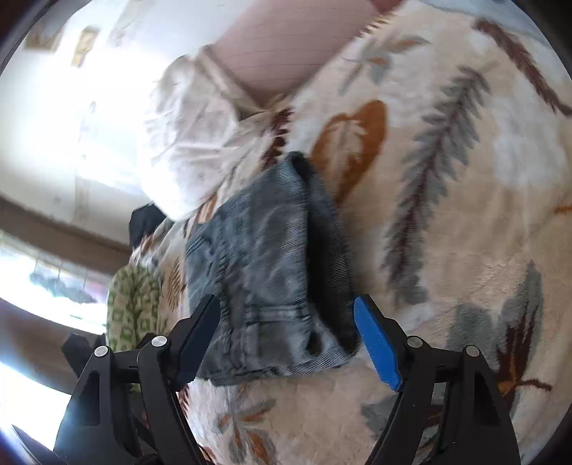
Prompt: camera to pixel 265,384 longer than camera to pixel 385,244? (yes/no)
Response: yes

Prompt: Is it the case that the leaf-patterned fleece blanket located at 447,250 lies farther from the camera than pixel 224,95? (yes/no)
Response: no

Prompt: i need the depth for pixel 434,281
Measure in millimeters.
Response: 120

